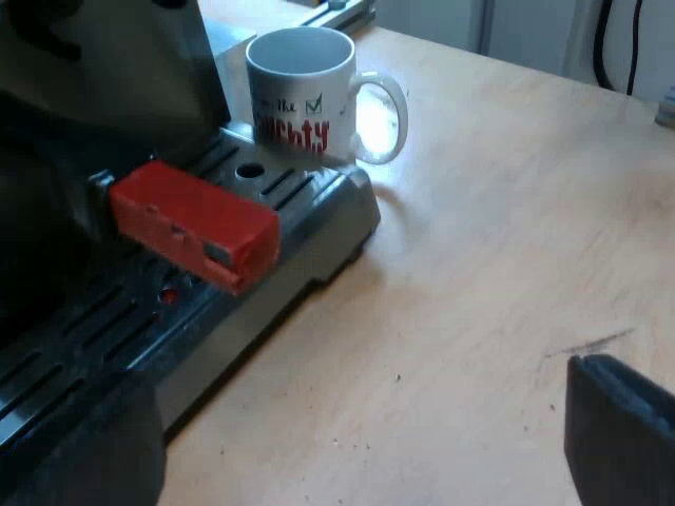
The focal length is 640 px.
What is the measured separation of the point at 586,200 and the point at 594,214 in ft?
0.054

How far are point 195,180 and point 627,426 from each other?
13.1cm

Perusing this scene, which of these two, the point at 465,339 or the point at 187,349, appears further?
the point at 465,339

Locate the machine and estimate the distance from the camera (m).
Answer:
(116, 63), 0.362 m

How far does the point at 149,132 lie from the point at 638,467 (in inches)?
14.64

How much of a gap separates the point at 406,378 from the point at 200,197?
222mm

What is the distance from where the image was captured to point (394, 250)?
1.477ft

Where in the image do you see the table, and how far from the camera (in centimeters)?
(475, 274), 43.1 centimeters

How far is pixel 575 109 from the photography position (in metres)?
0.585

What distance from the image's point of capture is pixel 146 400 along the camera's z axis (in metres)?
0.113

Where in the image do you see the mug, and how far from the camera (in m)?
(304, 95), 0.449 m

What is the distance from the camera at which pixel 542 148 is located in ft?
1.774

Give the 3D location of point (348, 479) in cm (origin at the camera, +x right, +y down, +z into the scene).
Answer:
(0.1, 10.6, 32.4)

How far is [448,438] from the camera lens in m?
0.340

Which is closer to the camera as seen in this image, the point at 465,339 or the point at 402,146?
the point at 465,339

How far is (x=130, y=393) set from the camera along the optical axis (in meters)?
0.106

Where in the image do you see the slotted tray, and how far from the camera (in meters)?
(322, 221), 0.394 meters

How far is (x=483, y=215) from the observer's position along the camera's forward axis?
0.476 m

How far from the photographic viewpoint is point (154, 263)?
36.2 centimetres

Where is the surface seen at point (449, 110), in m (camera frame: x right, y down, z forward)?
(0.095, -0.146, 0.587)

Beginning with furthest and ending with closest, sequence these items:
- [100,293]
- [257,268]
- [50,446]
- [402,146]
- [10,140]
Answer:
[402,146], [100,293], [10,140], [257,268], [50,446]
